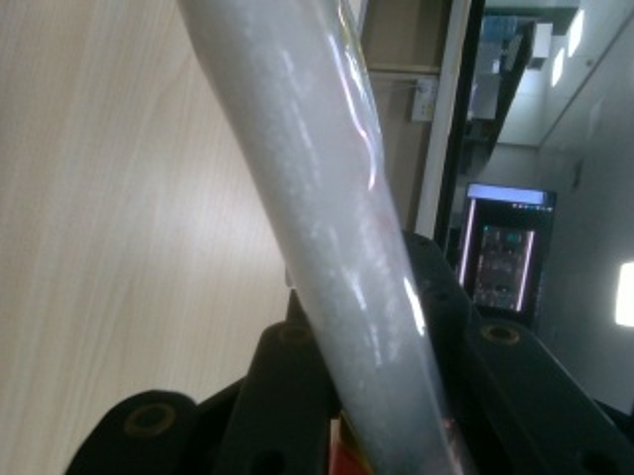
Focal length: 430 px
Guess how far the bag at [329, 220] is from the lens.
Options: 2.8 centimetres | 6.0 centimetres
6.0 centimetres
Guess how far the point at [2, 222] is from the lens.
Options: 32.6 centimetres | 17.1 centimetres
17.1 centimetres
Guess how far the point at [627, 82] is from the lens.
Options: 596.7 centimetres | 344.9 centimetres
344.9 centimetres
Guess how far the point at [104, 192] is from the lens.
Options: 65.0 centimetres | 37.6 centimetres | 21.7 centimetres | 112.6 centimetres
21.7 centimetres
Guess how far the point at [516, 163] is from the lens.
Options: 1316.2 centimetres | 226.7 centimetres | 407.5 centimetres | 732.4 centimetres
407.5 centimetres
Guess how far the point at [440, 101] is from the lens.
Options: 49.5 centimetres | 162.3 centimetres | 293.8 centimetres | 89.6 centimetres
162.3 centimetres
